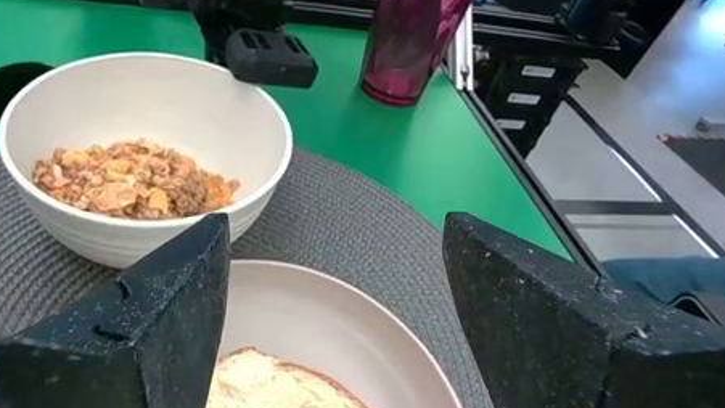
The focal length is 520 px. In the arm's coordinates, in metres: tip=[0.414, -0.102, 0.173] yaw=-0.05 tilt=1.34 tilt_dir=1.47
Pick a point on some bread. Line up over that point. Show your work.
Bread: at (278, 395)
Spot straight below the gripper: below the image
Gap right in the image ≈ 0.013 m
Gap up in the image ≈ 0.051 m
Image right, in the arm's axes = (cos(yaw), sin(yaw)) = (cos(-0.05), sin(-0.05)) = (0.999, -0.050)
Image up, in the arm's axes = (-sin(yaw), cos(yaw)) = (0.050, 0.999)
Move = gap right × image right + gap up × image up = 0.013 × (0.999, -0.050) + 0.051 × (0.050, 0.999) = (0.016, 0.050) m
Target = tip + move = (0.414, -0.102) + (0.016, 0.050) = (0.430, -0.052) m
Distance to move = √(0.016² + 0.050²) = 0.052 m
Already lined up (within 0.02 m)? 0.052 ≥ 0.02, so no
